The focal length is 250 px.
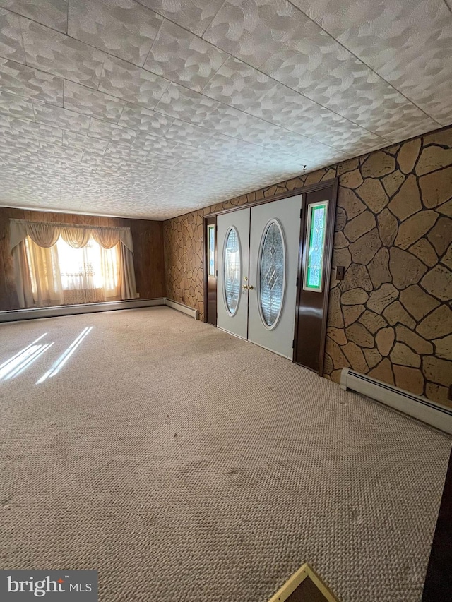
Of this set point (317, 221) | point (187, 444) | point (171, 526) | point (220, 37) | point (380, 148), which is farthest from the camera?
point (317, 221)

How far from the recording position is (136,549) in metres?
1.18

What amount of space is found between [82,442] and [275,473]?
1429 millimetres

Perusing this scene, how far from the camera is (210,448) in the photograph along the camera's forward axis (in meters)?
1.80

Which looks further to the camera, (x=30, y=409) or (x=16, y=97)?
(x=30, y=409)

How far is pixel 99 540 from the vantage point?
1.21 m

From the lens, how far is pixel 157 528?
4.17 ft

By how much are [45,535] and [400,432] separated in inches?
95.1

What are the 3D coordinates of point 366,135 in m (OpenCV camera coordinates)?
(1.12, -1.32, 1.96)

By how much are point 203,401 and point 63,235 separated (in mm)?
5091

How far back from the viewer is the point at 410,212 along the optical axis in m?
2.08

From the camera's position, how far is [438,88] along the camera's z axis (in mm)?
1388

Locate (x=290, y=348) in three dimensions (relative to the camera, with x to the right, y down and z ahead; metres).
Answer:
(0.87, 0.64, 3.31)

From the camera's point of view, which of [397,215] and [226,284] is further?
[226,284]

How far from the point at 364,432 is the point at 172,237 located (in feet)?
18.3

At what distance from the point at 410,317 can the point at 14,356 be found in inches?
187

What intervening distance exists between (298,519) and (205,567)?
528mm

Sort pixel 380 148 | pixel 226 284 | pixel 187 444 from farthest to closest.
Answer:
pixel 226 284 > pixel 380 148 > pixel 187 444

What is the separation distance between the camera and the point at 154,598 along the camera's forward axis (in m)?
1.01

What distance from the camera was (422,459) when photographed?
1713 mm

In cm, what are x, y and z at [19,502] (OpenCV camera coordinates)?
(-117, 114, 140)

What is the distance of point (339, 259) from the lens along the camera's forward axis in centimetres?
262

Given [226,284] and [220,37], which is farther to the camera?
[226,284]
